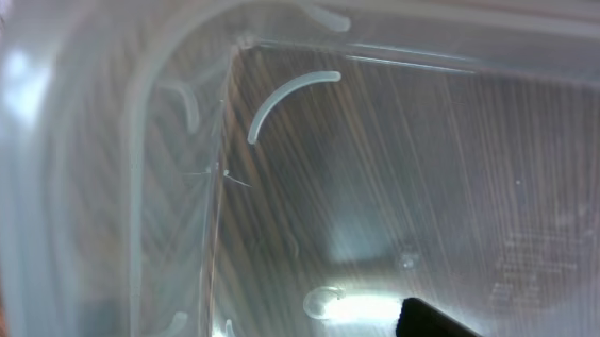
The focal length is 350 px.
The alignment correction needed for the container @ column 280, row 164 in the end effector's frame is 0.8 cm to the right and 2.3 cm up.
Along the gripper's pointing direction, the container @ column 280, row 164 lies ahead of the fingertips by 5.4 cm.
